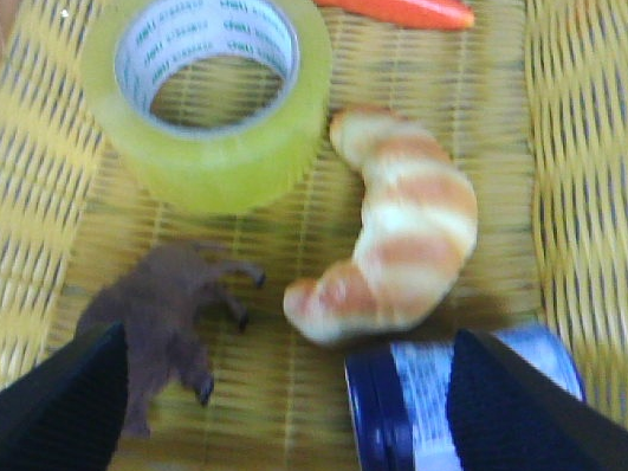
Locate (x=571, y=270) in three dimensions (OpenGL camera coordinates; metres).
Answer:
(0.108, -0.015, -0.251)

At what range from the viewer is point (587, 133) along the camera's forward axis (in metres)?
0.265

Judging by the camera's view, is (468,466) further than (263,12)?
No

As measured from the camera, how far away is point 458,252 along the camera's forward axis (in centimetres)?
24.5

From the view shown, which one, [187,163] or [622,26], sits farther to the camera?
[622,26]

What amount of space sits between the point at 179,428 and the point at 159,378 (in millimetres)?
26

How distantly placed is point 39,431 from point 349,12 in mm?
291

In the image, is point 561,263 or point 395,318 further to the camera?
point 561,263

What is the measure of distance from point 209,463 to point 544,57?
24.5 centimetres

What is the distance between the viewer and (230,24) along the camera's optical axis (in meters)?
0.288

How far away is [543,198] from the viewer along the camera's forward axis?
275 mm

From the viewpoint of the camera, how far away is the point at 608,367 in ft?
0.740

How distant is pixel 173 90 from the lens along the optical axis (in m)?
0.303

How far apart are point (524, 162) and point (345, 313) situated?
0.122 meters

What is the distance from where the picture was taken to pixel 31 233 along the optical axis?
0.822 ft

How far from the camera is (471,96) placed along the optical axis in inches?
11.87

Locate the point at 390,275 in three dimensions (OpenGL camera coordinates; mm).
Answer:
(31, -16, -235)

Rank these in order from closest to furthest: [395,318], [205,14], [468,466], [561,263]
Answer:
[468,466]
[395,318]
[561,263]
[205,14]

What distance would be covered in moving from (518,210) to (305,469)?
151 mm

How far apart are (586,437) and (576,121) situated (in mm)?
223

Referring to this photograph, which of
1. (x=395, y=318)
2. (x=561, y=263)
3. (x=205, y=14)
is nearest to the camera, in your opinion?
(x=395, y=318)

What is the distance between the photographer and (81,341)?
0.101 metres

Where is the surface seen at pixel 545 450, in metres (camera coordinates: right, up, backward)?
(0.032, -0.029, -0.082)
